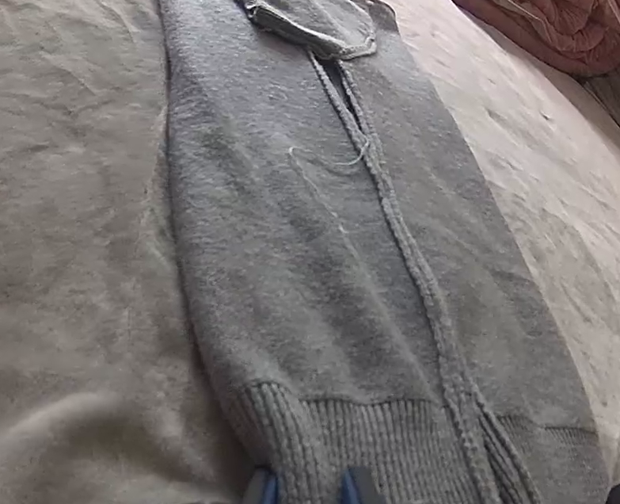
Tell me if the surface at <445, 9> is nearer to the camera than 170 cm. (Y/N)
Y
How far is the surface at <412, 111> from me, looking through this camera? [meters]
0.404 m
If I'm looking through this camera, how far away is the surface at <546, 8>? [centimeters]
111.2 cm
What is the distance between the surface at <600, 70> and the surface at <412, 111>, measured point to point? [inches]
43.4 in
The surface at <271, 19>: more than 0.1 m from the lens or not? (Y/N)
Y
